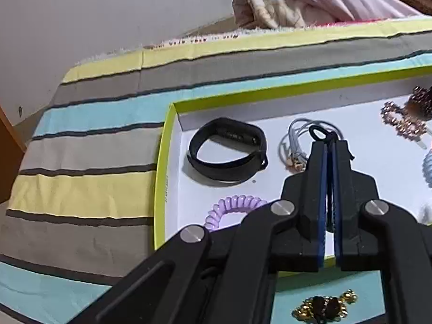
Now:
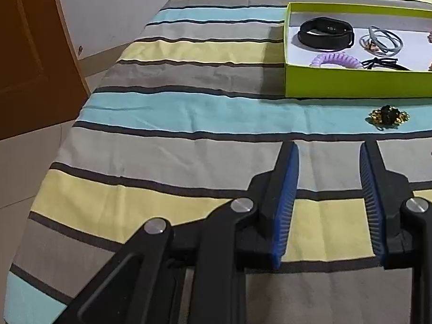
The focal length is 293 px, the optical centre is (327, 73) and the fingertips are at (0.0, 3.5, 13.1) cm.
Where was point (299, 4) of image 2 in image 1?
[189, 102]
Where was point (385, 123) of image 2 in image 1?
[320, 317]
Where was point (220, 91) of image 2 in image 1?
[102, 277]
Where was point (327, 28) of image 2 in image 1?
[230, 137]
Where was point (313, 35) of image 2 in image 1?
[208, 164]
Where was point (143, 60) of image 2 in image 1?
[26, 211]
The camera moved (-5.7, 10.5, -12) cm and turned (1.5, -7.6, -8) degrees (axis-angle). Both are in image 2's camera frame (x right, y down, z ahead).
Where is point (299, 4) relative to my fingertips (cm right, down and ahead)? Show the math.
Same point in image 1: (189, 102)
Lens distortion: noticeable, but triangulation still works here
With the camera's turn undone = (189, 102) rotated by (-1.5, 7.6, 8) degrees = (231, 92)
Shift in y = 92 - 4 = 88 px
Pixels from centre = 92 - 73 = 19 px
Depth = (focal length × move down - pixels from centre × move ahead) / shift = (293 × 10.5 - 19 × (-12)) / 88 = (3076.5 - (-228)) / 88 = 3304.5 / 88 = 37.6 cm
Right of the camera ≈ -3.7 cm
Down from the camera ≈ -9.0 cm
Offset = (right, down, depth) - fingertips = (-3.7, -9.0, 37.6) - (0.0, 3.5, 13.1) = (-3.7, -12.5, 24.5) cm
If I closed now, would that point be between the fingertips? no
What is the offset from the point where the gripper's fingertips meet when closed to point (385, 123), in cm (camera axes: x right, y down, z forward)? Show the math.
Same point in image 1: (320, 317)
Lens distortion: too large to triangulate
Depth ≈ 24.4 cm
Right of the camera = (x - centre x) × depth / focal length = (385 - 327) × 24.4 / 293 = 4.8 cm
Down from the camera = (y - centre y) × depth / focal length = (123 - 73) × 24.4 / 293 = 4.2 cm
Offset = (right, down, depth) - fingertips = (4.8, 4.2, 24.4) - (0.0, 3.5, 13.1) = (4.8, 0.7, 11.3) cm
If I closed now, would that point be between the fingertips? no
